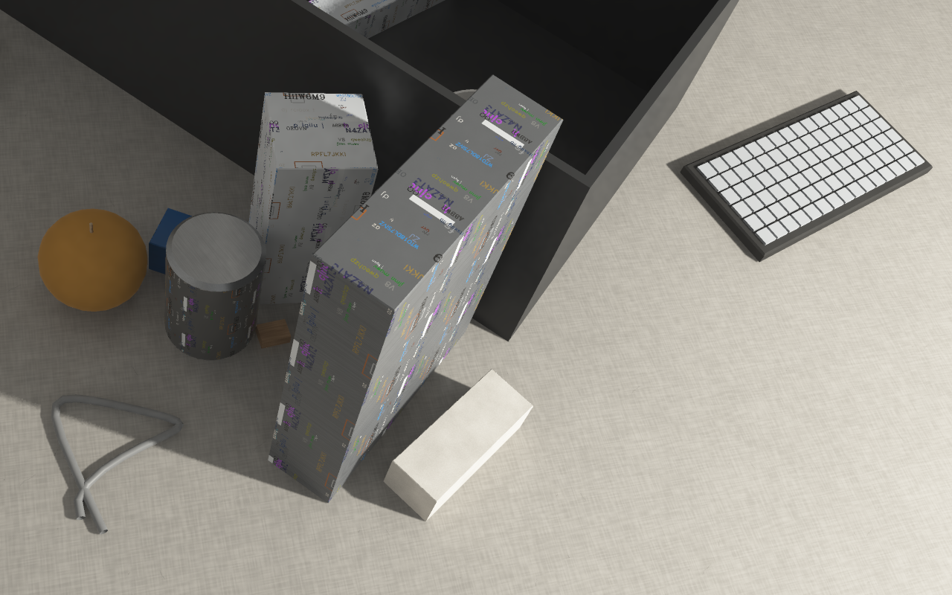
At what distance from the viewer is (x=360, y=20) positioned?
107.4 centimetres

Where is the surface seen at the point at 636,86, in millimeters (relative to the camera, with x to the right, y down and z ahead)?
(180, -237, 1178)

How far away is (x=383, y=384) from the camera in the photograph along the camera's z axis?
0.709 m

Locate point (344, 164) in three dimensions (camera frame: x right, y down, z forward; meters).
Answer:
(-0.097, -0.098, 0.773)

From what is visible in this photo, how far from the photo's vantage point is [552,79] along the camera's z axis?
115.0 centimetres

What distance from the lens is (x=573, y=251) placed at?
1.023m

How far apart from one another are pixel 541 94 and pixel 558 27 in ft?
0.333

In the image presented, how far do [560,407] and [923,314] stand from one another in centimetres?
44.0

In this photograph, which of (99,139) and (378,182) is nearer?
(378,182)

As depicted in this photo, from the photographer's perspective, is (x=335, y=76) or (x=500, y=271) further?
(x=500, y=271)

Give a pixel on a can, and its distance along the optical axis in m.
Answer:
(213, 285), 0.772 m

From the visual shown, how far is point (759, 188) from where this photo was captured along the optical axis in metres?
1.115

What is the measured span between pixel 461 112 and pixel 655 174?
464mm

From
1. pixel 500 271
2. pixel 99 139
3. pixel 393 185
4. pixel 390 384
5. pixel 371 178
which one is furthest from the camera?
pixel 99 139

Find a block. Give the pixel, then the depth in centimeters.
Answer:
[457,444], 82.9 centimeters

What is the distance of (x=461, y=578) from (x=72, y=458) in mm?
307

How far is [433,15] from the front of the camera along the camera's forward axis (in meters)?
1.159

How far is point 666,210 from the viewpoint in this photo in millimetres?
1087

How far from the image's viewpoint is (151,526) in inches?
30.42
